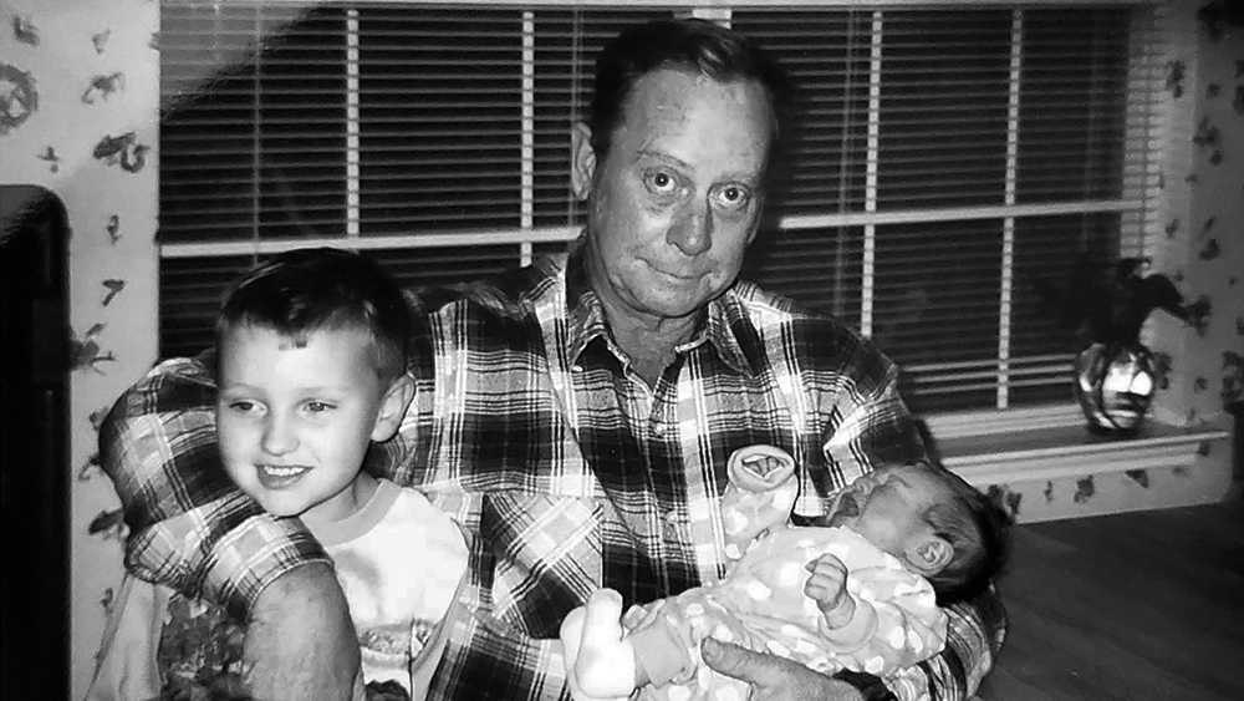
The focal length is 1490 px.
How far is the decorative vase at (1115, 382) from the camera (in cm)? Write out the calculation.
Edge pixels: (1115, 345), (1115, 433)
True span ~ 12.9 cm
Span in the image = 433 - 345 = 88 px
Distance = focal length * true span / span in the image = 1490 * 12.9 / 88 = 218.4 cm
